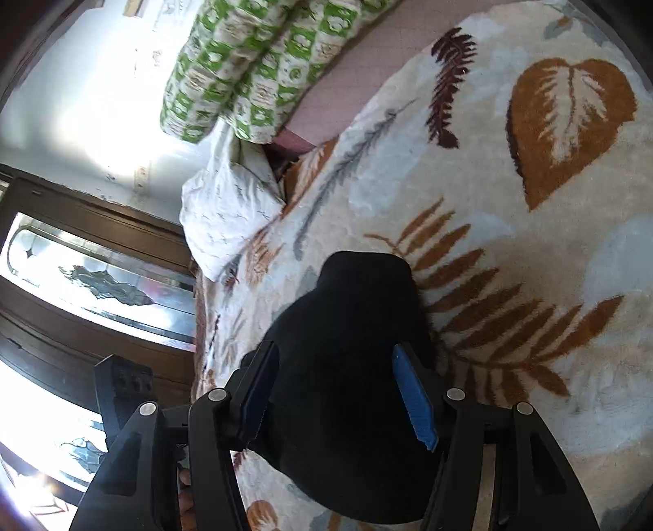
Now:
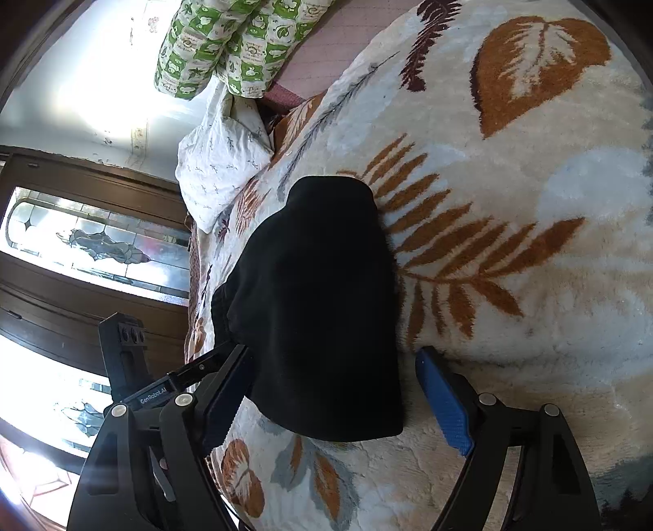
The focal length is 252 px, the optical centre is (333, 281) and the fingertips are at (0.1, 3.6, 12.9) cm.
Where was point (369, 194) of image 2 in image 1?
[407, 267]
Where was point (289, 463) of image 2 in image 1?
[326, 528]
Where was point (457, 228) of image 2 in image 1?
[508, 311]
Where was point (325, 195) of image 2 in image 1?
[363, 274]
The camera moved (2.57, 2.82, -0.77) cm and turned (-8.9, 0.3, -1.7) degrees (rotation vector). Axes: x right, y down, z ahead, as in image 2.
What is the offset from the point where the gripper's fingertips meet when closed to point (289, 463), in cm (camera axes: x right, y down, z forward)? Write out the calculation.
In image 1: (326, 528)
Lens distortion: too large to triangulate
Estimated depth ~ 17.2 cm
Right of the camera ~ -3.7 cm
Down from the camera ~ 15.7 cm
From the fingertips = (right, down, depth) - fingertips = (-3.7, 15.7, 17.2) - (0.1, 3.6, 12.9) = (-3.8, 12.1, 4.3) cm
Between the fingers? no
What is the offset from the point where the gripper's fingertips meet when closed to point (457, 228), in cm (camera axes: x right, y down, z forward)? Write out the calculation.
In image 1: (508, 311)
Lens distortion: too large to triangulate
Estimated depth ~ 11.4 cm
Right of the camera ~ 6.3 cm
Down from the camera ~ -2.7 cm
From the fingertips = (right, down, depth) - fingertips = (6.3, -2.7, 11.4) - (0.1, 3.6, 12.9) = (6.2, -6.3, -1.5) cm
Between the fingers? no
